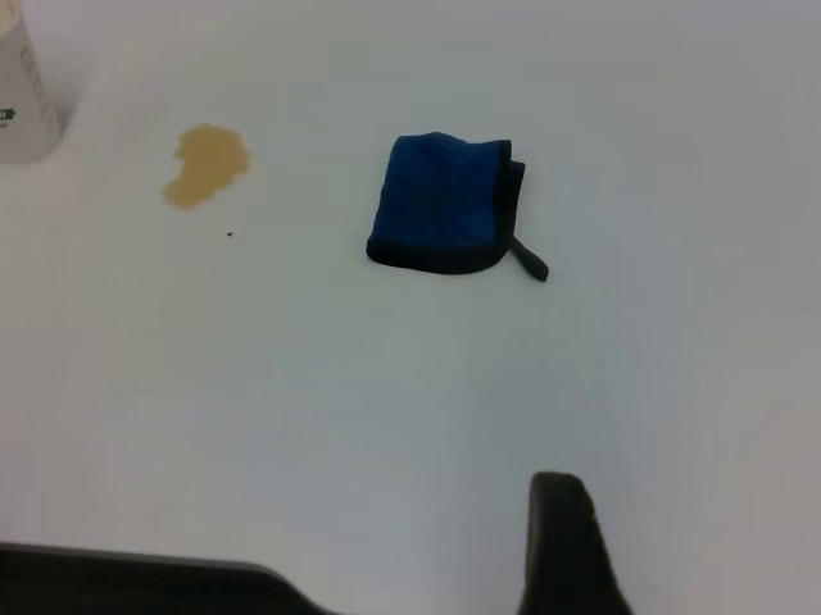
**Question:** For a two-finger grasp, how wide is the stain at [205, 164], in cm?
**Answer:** 7.9 centimetres

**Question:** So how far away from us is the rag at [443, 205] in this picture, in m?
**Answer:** 0.585 metres

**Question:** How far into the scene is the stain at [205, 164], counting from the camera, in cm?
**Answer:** 63.6 centimetres

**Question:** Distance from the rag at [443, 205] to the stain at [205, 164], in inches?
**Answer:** 7.9 inches

